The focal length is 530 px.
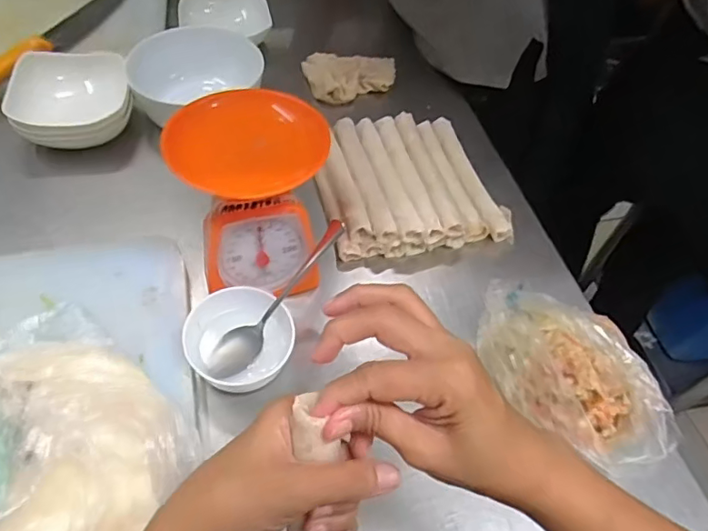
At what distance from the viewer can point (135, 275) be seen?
56.5 cm

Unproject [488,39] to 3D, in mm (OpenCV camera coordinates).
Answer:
(196, -332, 806)

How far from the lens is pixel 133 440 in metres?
0.430

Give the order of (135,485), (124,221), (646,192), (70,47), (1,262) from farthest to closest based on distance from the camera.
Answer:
(646,192) > (70,47) > (124,221) > (1,262) > (135,485)

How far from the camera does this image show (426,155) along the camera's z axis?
720mm

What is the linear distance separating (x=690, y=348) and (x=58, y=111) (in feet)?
4.719

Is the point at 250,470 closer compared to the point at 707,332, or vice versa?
the point at 250,470

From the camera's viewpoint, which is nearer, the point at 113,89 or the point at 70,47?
the point at 113,89

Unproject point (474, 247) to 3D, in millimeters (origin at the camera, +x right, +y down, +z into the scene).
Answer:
(149, -22, 683)

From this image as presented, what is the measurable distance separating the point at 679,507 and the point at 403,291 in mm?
406

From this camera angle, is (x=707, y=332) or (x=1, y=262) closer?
(x=1, y=262)

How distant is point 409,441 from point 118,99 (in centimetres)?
60.7

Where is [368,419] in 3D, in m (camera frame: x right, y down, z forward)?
(0.007, 0.077, 0.270)

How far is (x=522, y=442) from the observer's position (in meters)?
0.279

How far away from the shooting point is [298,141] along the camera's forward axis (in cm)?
50.5

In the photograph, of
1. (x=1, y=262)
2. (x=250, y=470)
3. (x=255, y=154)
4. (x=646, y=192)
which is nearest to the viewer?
(x=250, y=470)

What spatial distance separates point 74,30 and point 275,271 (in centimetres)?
59.2

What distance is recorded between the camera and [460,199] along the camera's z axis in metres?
0.686

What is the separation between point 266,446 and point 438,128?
61.0cm

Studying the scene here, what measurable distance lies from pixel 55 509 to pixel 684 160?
3.465 feet

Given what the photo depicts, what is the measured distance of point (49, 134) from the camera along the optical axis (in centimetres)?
65.1

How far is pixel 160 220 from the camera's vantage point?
0.621 metres

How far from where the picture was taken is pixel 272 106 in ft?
1.661
